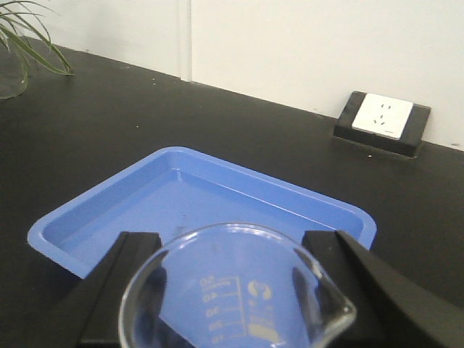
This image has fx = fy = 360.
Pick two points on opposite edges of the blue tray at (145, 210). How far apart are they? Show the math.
Actual span ≈ 33.5 cm
Edges: (37, 221), (316, 193)
Span in the image = √((316 - 37)² + (221 - 193)²) = 280 px
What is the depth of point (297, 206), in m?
0.475
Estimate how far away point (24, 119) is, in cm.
69.9
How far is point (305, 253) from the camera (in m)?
0.102
